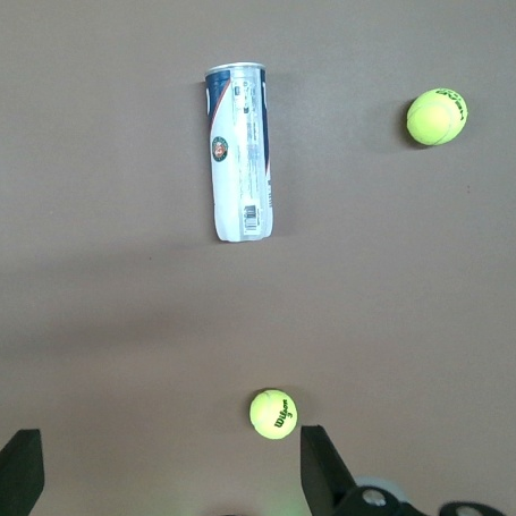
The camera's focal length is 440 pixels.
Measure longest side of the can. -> ~207 millimeters
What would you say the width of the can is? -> ~72 millimeters
